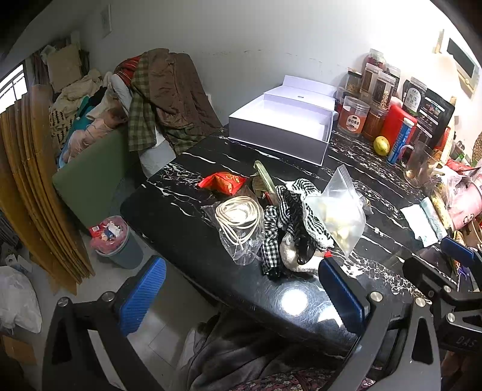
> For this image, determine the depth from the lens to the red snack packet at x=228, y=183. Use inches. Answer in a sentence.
Along the camera's viewing axis, the red snack packet at x=228, y=183 is 11.1 in out.
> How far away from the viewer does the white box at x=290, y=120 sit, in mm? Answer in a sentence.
The white box at x=290, y=120 appears at a camera distance of 495 mm.
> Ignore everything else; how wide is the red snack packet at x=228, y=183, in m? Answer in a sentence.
From the image, the width of the red snack packet at x=228, y=183 is estimated at 0.034 m.
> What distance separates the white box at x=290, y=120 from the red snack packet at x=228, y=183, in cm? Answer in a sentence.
The distance of the white box at x=290, y=120 from the red snack packet at x=228, y=183 is about 34.6 cm.
